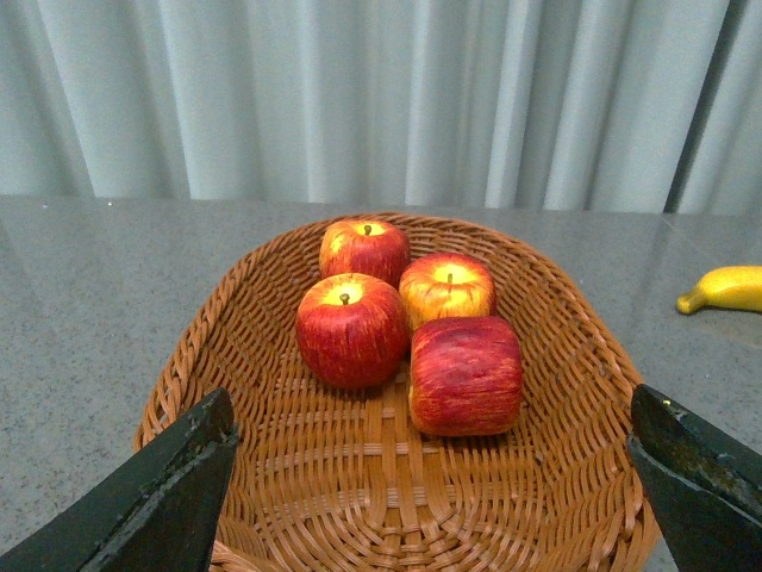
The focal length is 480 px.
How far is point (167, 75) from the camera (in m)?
0.60
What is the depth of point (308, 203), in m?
0.66
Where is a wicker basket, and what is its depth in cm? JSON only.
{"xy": [339, 487], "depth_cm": 24.9}
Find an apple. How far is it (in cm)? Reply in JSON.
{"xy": [353, 340], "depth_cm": 27.3}
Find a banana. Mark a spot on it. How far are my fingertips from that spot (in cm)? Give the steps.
Where the fingertips would meet: pixel (422, 393), depth ≈ 10.2 cm
Banana: pixel (729, 286), depth ≈ 41.3 cm
Ahead = object depth − fingertip depth = 41.3 − 10.2 = 31.1 cm
Right of the fingertips ≈ 29.7 cm
Down from the fingertips ≈ -2.7 cm
Total distance = √(ahead² + right² + down²) = √(31.1² + 29.7² + (-2.7)²) = 43.1 cm
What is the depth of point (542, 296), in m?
0.33
